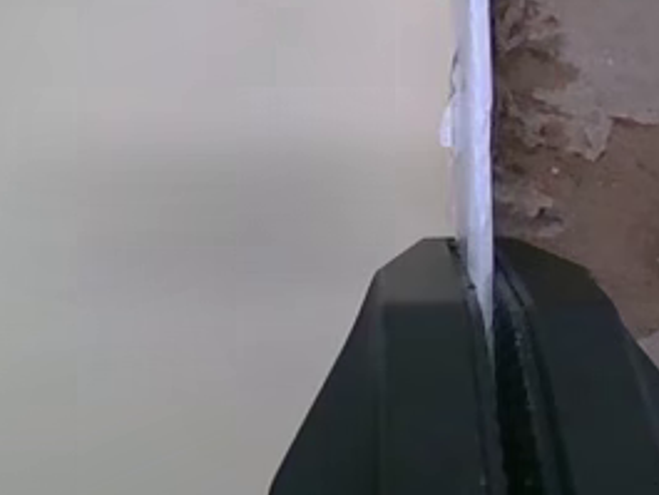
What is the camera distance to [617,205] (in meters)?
0.11

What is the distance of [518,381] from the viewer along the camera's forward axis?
7.1 centimetres

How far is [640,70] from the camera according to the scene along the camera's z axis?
0.11 metres

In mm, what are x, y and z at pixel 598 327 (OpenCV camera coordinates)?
(20, 6, 74)

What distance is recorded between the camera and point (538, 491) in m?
0.06

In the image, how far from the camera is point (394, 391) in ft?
0.23

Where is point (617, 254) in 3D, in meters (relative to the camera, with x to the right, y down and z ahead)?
(0.033, 0.001, 0.112)

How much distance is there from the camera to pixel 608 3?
0.11m

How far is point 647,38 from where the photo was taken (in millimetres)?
115

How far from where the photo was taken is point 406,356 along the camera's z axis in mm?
73

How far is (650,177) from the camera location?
0.11 meters
